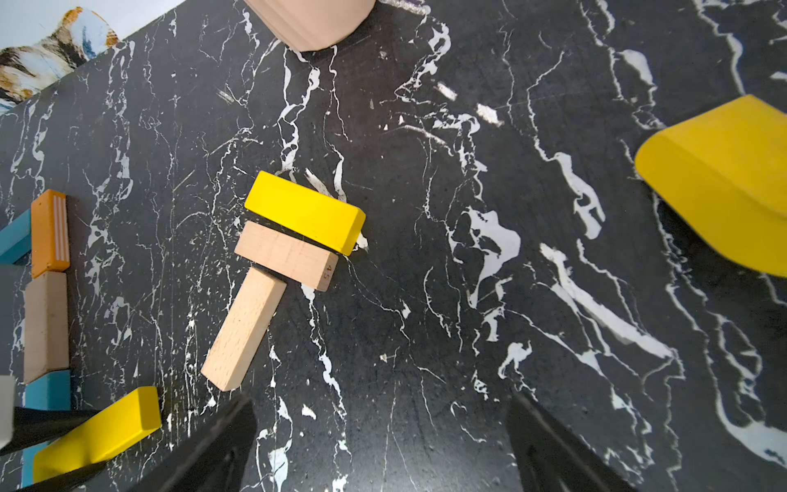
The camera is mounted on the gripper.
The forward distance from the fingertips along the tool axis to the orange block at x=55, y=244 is 0.179m.
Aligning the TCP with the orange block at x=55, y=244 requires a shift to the left.
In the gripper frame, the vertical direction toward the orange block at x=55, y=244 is down.
